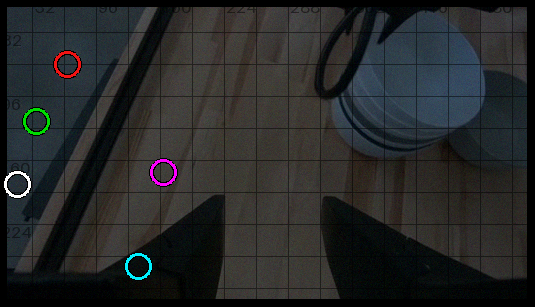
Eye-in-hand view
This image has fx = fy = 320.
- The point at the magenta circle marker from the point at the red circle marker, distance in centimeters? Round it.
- 129 cm
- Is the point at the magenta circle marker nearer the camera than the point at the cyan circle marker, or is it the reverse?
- The point at the cyan circle marker
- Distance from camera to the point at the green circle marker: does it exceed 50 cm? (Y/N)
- Y
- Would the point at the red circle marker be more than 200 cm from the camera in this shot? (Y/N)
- N
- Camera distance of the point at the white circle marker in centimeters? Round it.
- 116 cm
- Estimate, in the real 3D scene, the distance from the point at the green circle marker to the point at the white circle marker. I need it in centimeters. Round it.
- 27 cm
